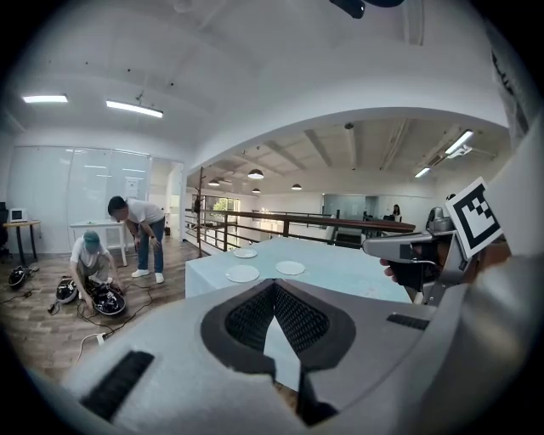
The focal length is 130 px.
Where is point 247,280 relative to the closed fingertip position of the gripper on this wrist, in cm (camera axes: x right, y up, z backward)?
(-10.6, -21.0, -37.3)

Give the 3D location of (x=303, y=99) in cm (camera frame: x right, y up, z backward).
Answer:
(38.1, 142.7, -124.0)

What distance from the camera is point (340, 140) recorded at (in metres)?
3.880

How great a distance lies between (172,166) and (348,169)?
7.136 metres

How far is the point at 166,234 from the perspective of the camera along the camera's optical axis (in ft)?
12.517

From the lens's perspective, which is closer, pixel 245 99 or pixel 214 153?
pixel 245 99

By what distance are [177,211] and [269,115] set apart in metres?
3.472

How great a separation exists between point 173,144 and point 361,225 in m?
4.385

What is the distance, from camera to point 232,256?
2.445ft

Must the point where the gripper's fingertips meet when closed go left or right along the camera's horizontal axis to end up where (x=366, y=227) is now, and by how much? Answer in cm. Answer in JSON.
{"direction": "right", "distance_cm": 86.1}

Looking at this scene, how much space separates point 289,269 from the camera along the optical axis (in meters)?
0.602

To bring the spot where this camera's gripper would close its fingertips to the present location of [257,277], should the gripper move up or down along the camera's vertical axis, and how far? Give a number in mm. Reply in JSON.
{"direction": "down", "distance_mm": 212}

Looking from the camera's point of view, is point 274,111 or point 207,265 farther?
point 274,111

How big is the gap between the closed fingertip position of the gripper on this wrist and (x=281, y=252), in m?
0.781

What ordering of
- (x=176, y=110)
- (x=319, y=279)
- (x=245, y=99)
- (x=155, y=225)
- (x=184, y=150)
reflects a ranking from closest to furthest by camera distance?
(x=319, y=279), (x=155, y=225), (x=245, y=99), (x=176, y=110), (x=184, y=150)

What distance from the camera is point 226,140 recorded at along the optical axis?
6.989 feet

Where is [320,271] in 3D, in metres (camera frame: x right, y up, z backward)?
(0.242, -0.281, -0.596)

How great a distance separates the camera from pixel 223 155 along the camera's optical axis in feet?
7.533

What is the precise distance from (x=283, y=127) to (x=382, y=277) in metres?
1.737

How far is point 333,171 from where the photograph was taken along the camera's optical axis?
19.263ft

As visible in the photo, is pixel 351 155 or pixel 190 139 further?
pixel 351 155

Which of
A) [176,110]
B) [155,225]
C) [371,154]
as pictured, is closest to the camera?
[155,225]

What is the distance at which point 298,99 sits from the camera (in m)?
1.276

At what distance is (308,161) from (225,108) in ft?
15.341

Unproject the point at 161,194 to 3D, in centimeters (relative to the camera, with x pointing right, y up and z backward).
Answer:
(-350.1, 69.0, -334.0)

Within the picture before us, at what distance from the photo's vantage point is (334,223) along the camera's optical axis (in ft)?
3.906

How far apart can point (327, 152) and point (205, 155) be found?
185.18 inches
